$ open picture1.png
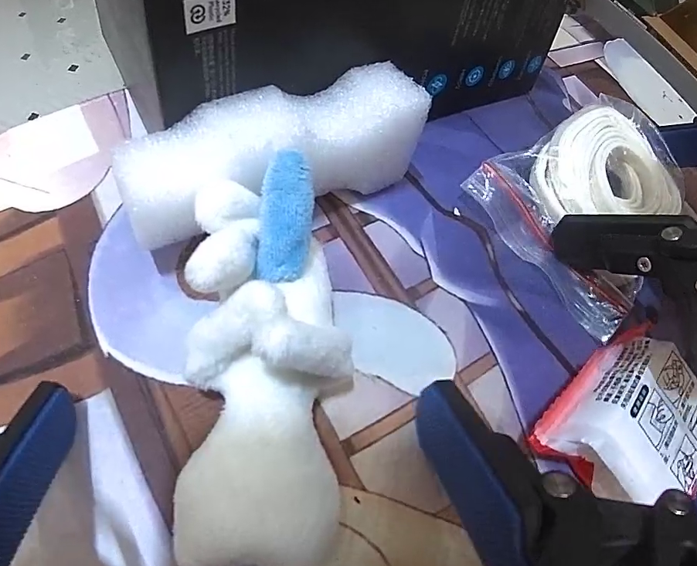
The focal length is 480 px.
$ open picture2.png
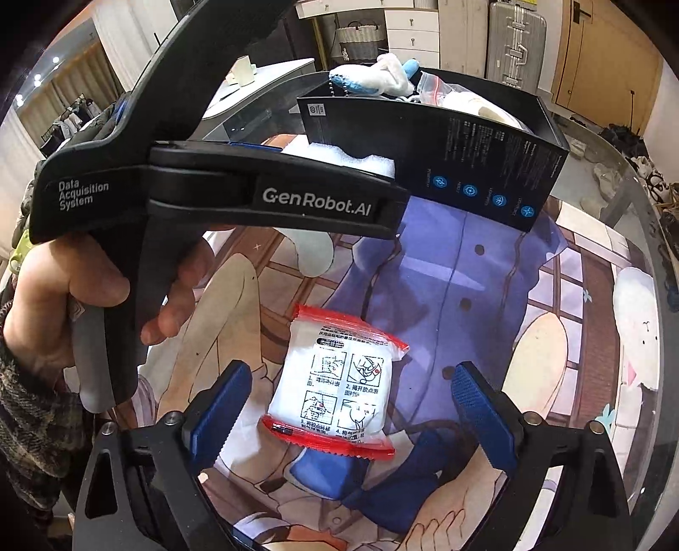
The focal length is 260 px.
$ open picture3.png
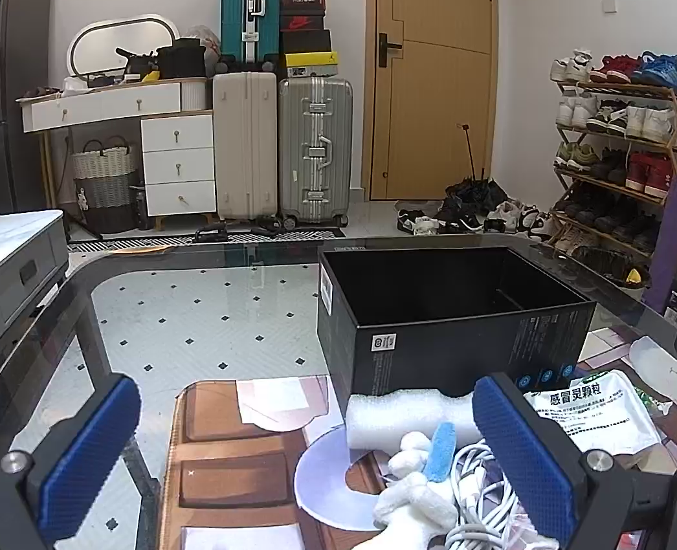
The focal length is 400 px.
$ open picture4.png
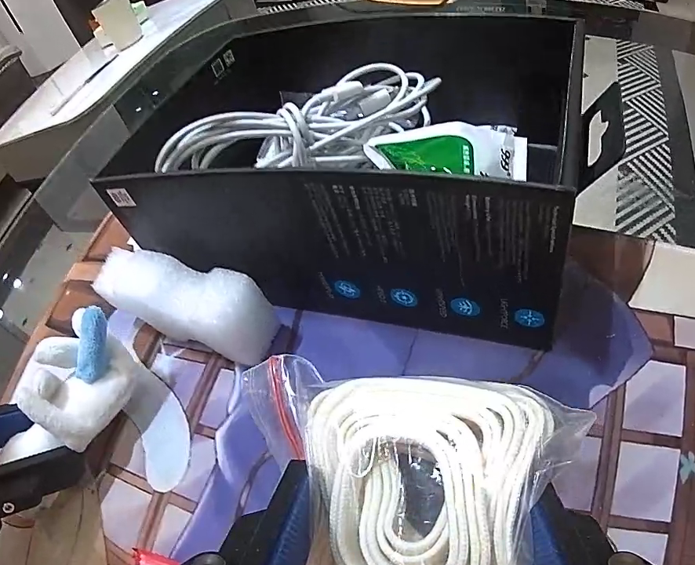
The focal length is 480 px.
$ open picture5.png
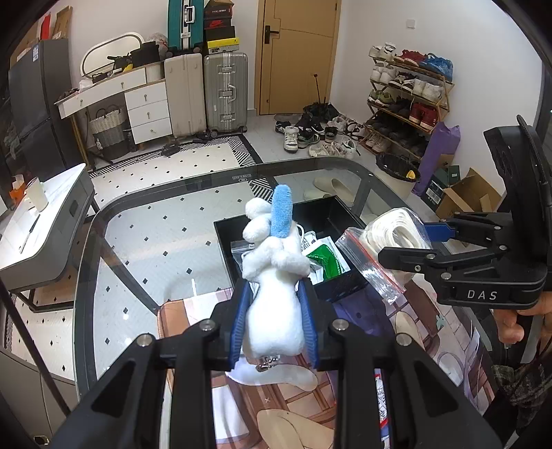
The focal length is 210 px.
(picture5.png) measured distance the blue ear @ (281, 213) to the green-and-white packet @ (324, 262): 6.0 inches.
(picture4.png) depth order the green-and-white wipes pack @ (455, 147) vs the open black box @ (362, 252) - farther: The green-and-white wipes pack.
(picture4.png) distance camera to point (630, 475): 4.8 inches.
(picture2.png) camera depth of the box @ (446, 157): 5.5 inches.
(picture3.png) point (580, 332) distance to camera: 9.4 inches.
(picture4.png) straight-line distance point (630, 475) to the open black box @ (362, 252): 4.4 inches.
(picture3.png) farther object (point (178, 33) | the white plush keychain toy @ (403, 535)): Point (178, 33).
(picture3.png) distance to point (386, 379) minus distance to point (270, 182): -63.2 inches.
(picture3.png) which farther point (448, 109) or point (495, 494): Point (448, 109).
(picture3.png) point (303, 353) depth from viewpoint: 13.0 inches.
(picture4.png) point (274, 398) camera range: 5.4 inches.
